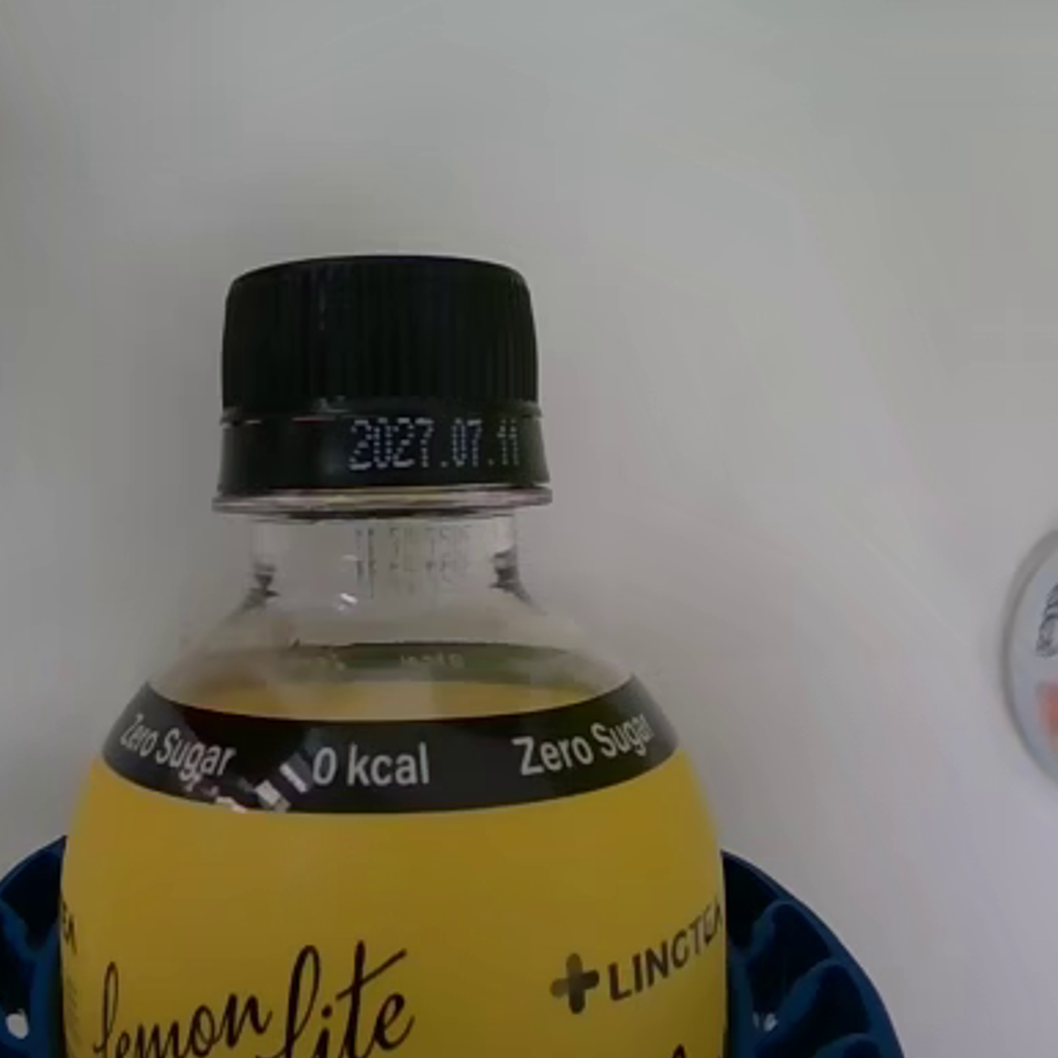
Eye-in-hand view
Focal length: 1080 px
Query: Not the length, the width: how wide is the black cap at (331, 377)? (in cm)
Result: Best guess: 2.3cm.
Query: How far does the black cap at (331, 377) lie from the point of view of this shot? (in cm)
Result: 10.4cm from the camera.
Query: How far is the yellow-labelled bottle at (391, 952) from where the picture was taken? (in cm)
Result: I'd say 8.7cm.
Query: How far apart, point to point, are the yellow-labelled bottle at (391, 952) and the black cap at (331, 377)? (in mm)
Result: The distance is about 52mm.
